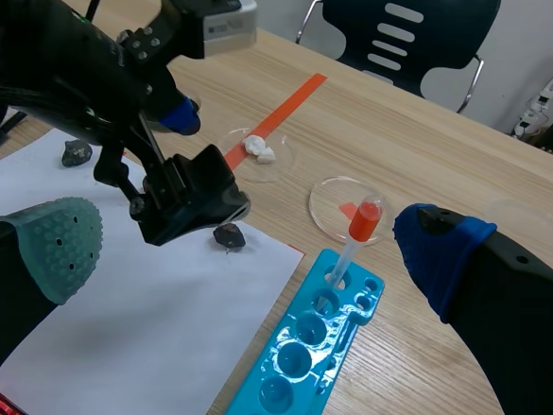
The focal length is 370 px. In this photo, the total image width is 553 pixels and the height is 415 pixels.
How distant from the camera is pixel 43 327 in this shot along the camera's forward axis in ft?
0.882

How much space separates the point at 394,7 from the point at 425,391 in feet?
3.469

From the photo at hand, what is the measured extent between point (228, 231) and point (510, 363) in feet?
0.889

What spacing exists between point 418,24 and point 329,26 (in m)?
0.273

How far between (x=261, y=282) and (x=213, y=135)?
19.8cm

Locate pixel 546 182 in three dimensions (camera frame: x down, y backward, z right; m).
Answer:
(-0.034, -0.497, 0.374)

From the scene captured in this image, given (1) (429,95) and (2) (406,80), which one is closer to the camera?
(2) (406,80)

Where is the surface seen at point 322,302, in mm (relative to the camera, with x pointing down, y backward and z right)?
(63, -246, 31)

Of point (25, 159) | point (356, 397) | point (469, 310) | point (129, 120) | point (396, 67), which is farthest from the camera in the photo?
point (396, 67)

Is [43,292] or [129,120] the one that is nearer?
[43,292]

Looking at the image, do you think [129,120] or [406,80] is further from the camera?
[406,80]

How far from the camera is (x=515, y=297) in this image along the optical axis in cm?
7.4

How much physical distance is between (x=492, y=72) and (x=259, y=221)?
1.701 m

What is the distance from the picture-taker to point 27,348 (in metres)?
0.259

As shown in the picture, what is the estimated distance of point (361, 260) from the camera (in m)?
0.359

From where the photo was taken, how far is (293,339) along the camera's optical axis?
0.734ft

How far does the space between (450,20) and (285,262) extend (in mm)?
984

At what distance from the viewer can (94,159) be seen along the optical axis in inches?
14.94

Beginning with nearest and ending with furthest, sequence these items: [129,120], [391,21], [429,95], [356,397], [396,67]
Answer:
1. [129,120]
2. [356,397]
3. [391,21]
4. [396,67]
5. [429,95]

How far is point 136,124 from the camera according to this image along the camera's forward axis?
8.02 inches

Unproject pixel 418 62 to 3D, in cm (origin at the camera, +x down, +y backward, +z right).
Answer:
(-44.6, -112.2, 43.7)

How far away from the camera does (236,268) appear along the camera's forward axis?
328 millimetres

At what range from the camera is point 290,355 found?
0.730ft
